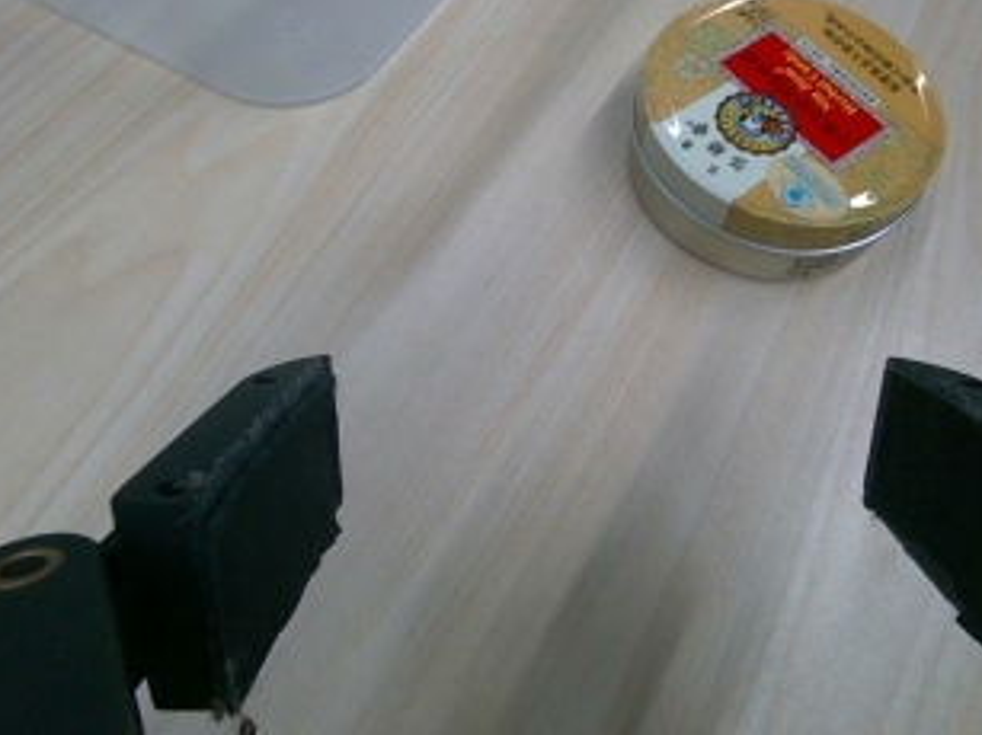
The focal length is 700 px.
- What's the real length of the red label at pixel column 775, row 71, longest dimension in centimeters? Leave out the unit.
= 3.5
